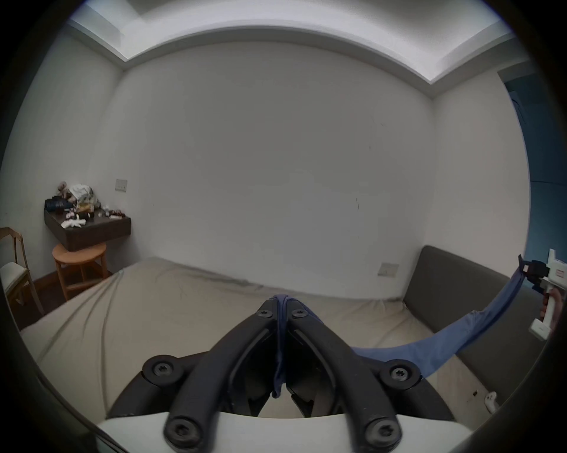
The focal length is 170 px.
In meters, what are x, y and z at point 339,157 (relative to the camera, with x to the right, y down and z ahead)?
(0.341, -0.432, 0.938)

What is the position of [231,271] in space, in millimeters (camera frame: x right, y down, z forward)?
(-344, 290, 1038)

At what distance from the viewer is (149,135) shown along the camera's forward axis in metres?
0.885

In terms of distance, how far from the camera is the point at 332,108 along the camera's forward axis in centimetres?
88.8

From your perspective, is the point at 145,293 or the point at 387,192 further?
the point at 387,192

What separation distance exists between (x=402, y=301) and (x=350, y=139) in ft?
4.206

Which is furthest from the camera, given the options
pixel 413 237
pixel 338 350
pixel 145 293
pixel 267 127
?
pixel 413 237

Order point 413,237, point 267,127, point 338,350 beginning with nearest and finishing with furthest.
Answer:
point 338,350, point 267,127, point 413,237

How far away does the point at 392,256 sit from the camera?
3.408 feet

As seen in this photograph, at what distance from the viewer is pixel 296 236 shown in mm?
1007

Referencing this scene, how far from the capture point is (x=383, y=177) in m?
0.958

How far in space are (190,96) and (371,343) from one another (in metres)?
1.892

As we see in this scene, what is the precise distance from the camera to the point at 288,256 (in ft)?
3.364

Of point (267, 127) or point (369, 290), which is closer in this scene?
point (267, 127)

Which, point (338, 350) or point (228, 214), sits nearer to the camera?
point (338, 350)

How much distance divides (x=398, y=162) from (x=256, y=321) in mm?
1288

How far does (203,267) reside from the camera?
1.034 m

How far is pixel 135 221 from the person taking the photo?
98.4 centimetres

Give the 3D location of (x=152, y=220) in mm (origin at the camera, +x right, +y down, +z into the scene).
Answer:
(-960, -49, 984)

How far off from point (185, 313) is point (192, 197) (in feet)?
2.267

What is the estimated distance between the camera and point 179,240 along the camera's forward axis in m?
1.006

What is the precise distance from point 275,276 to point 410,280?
105.0cm

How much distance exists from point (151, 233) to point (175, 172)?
49.0 cm
